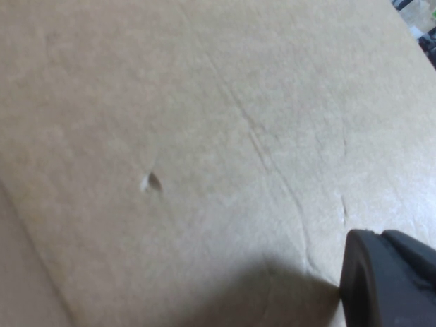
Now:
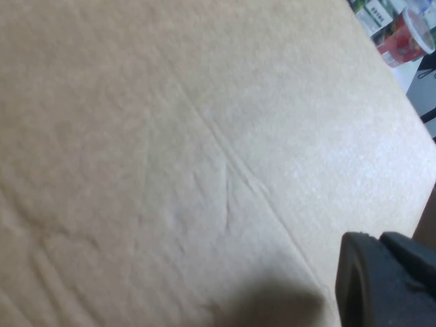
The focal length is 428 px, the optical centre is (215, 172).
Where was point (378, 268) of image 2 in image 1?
on the gripper
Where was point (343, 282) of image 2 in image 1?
on the gripper
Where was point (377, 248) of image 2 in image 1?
on the gripper
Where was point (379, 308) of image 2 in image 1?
on the gripper
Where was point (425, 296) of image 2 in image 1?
on the gripper
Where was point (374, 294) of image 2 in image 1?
on the gripper
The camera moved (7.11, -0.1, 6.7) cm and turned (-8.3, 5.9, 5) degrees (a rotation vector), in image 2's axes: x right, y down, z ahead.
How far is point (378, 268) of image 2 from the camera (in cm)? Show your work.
In image 1: it moves with the camera, so can't triangulate
Depth by eye: about 9.3 cm
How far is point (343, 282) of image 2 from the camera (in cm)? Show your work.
In image 1: it moves with the camera, so can't triangulate
Depth by eye: about 11.3 cm
